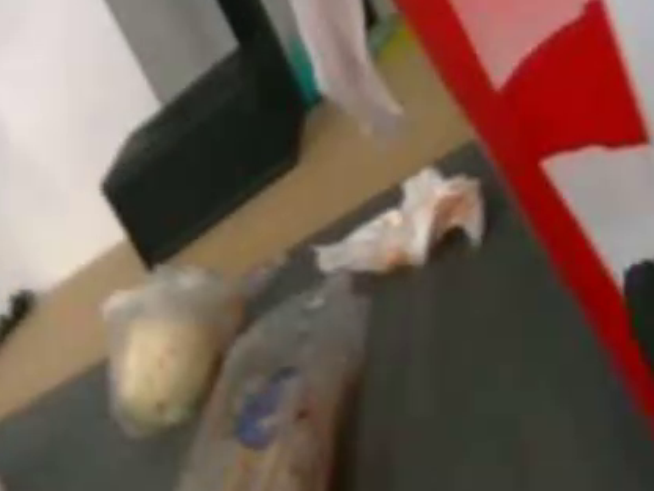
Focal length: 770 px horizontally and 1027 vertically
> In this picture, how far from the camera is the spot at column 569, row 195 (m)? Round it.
0.24 m
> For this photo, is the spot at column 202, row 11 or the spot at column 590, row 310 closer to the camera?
the spot at column 590, row 310
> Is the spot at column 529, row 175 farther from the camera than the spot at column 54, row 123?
no
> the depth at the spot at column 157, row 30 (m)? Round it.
1.00 m
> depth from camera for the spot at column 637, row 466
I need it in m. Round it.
0.33 m
